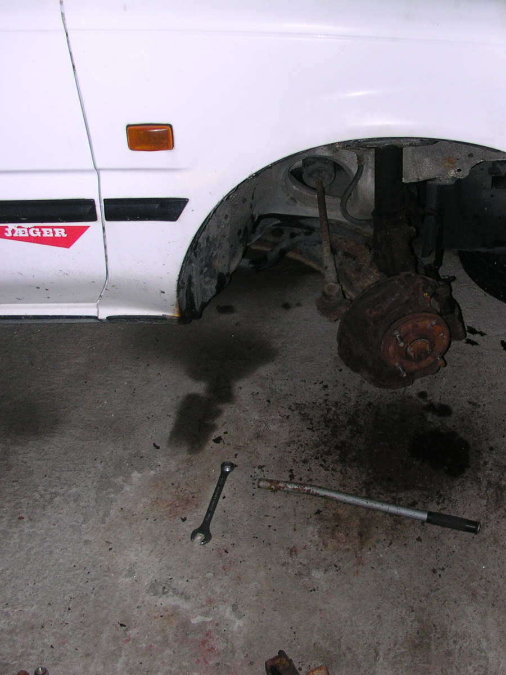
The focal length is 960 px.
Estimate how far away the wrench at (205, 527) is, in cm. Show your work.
Opposite edges: (232, 462), (198, 543)
Real span across the view ≈ 16.6 cm
Span in pixels = √((232 - 198)² + (543 - 462)²) = 88 px
Distance = focal length · real span / span in pixels = 960 · 16.6 / 88 = 181.1 cm
